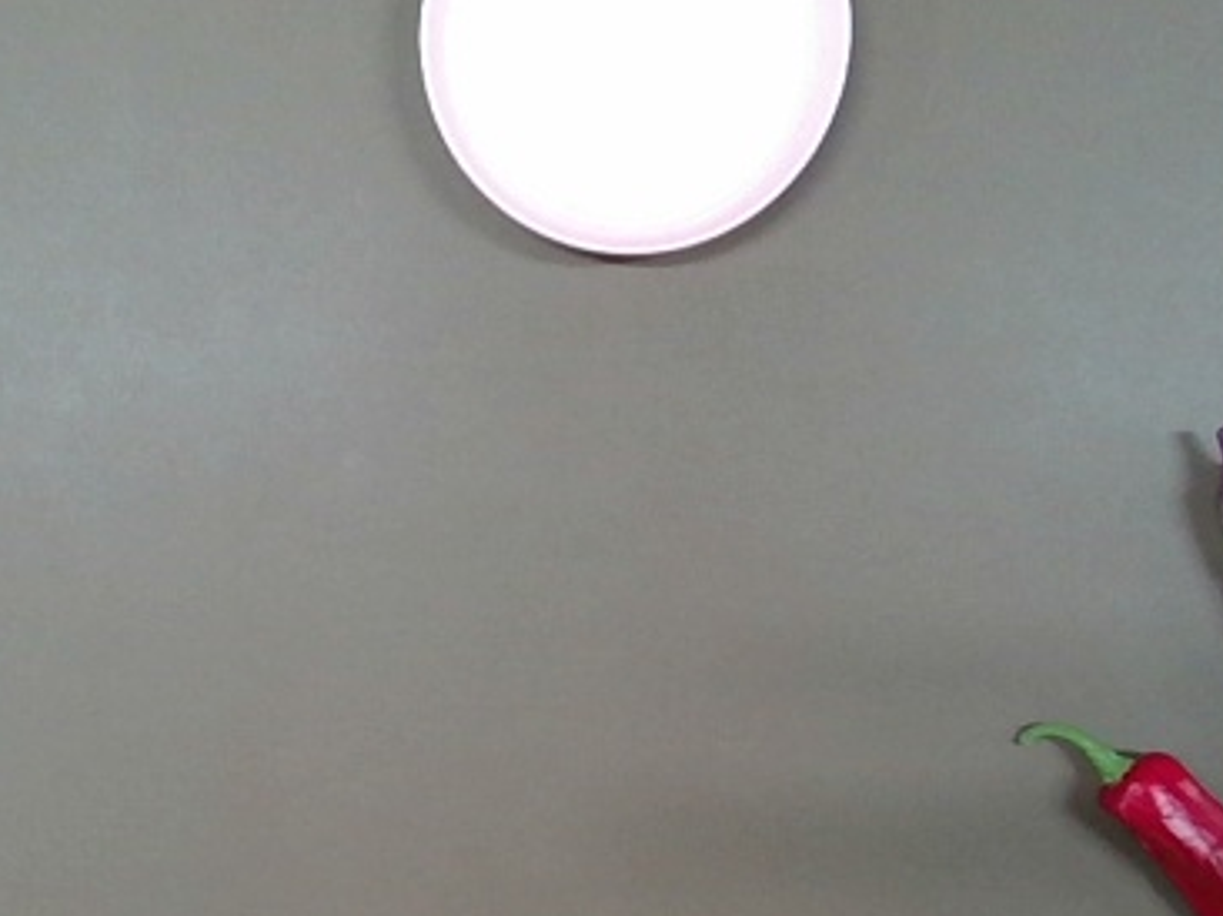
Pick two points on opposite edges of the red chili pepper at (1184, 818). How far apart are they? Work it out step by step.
True span ≈ 4.0 cm
Opposite edges: (1151, 852), (1210, 793)
Apparent span = √((1210 - 1151)² + (852 - 793)²) = 83 px
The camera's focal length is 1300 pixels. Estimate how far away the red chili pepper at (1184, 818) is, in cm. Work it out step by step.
Depth = focal length × true span / apparent span = 1300 × 4.0 / 83 = 62.7 cm
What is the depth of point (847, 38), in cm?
58.9
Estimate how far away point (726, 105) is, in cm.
60.9
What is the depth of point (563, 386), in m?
0.644
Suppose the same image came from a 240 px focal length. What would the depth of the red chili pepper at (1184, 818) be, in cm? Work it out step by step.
Depth = focal length × true span / apparent span = 240 × 4.0 / 83 = 11.6 cm
